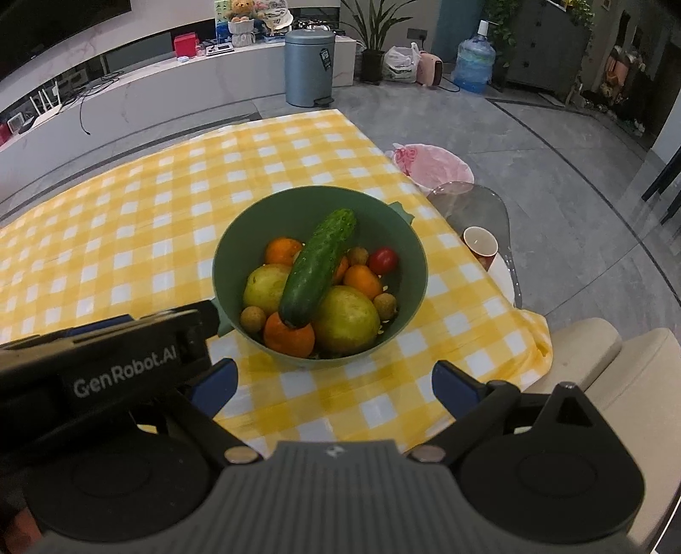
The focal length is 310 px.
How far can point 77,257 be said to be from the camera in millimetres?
360

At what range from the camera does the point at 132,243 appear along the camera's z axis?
376 mm

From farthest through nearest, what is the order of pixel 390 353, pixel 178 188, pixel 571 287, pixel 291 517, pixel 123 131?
pixel 123 131 > pixel 571 287 > pixel 178 188 > pixel 390 353 > pixel 291 517

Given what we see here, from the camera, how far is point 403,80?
1.713 metres

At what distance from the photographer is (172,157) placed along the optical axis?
49.0 centimetres

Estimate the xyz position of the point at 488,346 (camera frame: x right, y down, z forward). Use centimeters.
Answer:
(16.7, 6.4, 31.8)

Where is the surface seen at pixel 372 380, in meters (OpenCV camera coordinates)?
(0.035, 0.088, 0.294)

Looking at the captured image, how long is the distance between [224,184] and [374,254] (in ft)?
0.872

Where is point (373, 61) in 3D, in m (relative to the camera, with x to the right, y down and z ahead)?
(0.230, -1.341, 1.550)

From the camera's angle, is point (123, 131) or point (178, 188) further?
point (123, 131)

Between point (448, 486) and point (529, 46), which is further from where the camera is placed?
point (529, 46)

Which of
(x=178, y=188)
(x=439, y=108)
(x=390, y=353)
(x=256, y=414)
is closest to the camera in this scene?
(x=256, y=414)

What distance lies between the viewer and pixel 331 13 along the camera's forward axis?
139.2 centimetres

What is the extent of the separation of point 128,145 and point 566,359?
1.813 meters

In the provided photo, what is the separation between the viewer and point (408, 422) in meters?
0.272

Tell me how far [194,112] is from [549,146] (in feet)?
6.681

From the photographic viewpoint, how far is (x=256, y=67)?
4.336 feet

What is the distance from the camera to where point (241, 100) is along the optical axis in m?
1.449

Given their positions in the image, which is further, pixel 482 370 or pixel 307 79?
pixel 307 79

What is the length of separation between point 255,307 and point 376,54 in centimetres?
189.2

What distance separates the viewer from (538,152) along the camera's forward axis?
1393mm

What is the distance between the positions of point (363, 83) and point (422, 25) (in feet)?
2.371

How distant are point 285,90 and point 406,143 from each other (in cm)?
71.0
